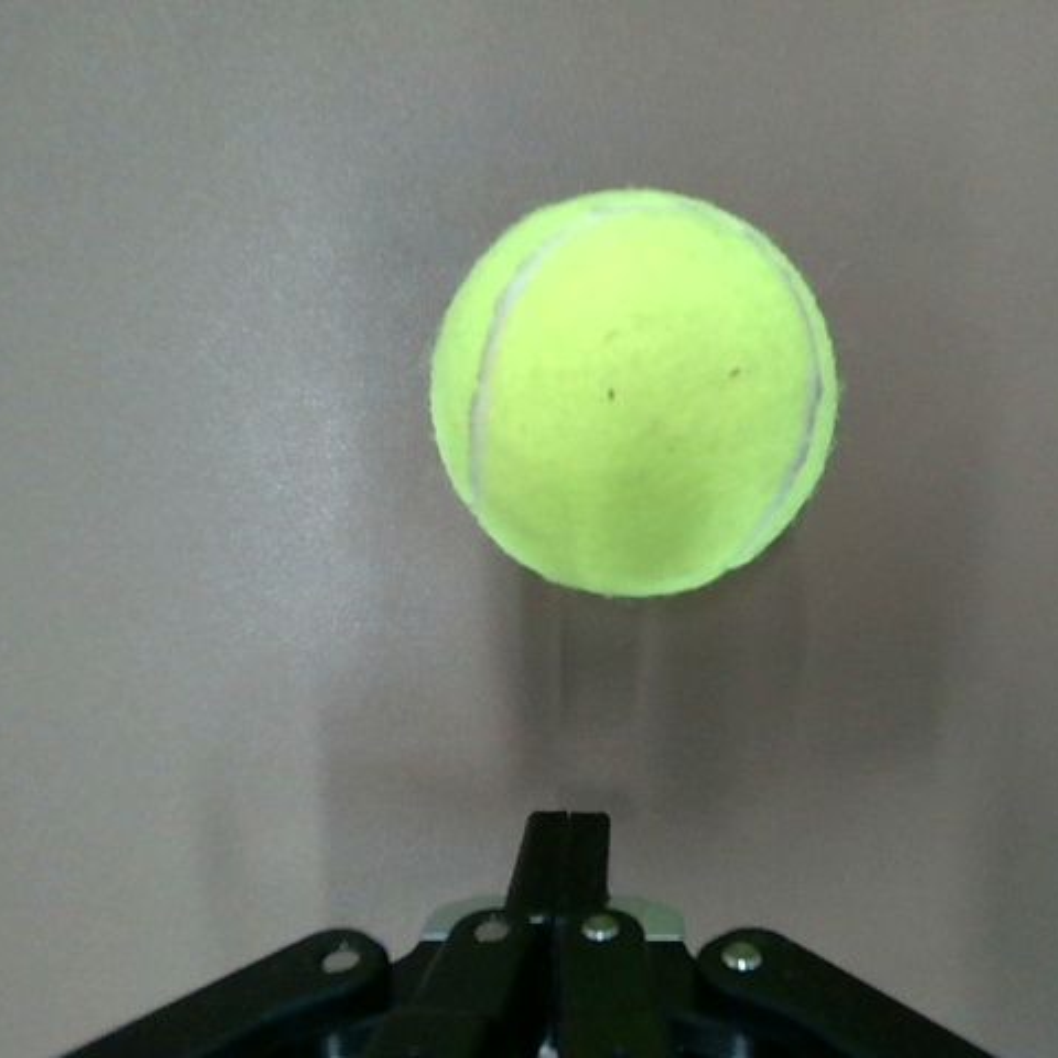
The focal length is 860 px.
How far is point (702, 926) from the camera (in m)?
0.160
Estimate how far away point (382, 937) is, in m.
0.153
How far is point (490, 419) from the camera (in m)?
0.110
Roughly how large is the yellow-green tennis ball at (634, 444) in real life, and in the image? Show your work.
Physical size ≈ 5.4 cm
Opposite edges: (634, 190), (634, 596)
Size in pixels = 596 - 190 = 406 px
